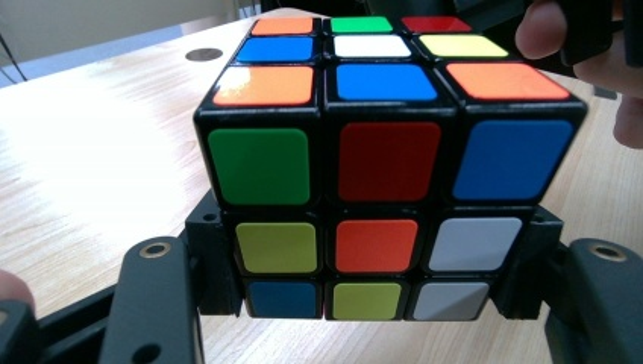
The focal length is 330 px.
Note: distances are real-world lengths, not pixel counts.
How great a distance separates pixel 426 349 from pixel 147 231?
18.0 centimetres

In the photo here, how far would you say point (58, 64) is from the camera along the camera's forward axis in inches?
51.40

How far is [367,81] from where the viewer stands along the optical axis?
0.061 m

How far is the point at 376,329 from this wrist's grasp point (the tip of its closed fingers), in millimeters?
89

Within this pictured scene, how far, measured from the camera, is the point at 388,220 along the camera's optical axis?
0.069 m

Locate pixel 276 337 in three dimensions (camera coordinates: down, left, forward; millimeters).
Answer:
(78, 22, 164)

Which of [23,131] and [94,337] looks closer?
[94,337]

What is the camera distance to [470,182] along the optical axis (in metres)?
0.063

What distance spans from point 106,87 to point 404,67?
0.402 meters

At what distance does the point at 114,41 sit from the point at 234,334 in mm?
1686

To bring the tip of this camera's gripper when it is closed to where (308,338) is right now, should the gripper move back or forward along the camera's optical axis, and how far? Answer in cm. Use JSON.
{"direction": "forward", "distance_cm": 5.0}

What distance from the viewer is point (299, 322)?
0.171 metres

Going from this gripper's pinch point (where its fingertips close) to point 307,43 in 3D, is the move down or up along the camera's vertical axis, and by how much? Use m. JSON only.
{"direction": "up", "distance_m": 0.040}

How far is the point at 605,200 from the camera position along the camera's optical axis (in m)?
0.242

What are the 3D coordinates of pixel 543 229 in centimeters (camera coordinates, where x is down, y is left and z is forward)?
(1.1, -5.0, 7.3)

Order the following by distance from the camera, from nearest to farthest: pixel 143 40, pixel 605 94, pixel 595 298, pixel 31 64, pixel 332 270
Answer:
pixel 595 298
pixel 332 270
pixel 605 94
pixel 31 64
pixel 143 40

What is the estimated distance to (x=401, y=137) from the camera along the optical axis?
57 millimetres

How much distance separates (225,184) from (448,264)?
53 mm

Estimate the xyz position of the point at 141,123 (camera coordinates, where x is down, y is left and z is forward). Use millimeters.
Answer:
(-55, 169, 309)

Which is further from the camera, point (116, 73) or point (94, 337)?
point (116, 73)

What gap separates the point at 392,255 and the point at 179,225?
18.0cm

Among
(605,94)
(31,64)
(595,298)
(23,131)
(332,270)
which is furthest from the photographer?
(31,64)

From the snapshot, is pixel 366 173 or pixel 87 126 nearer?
pixel 366 173

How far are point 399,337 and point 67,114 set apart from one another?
14.12 inches

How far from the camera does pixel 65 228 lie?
0.700 feet

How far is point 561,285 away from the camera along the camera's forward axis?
2.72 inches

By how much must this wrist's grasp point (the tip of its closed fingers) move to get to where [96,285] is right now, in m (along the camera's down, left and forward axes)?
(0.051, 0.136, 0.070)
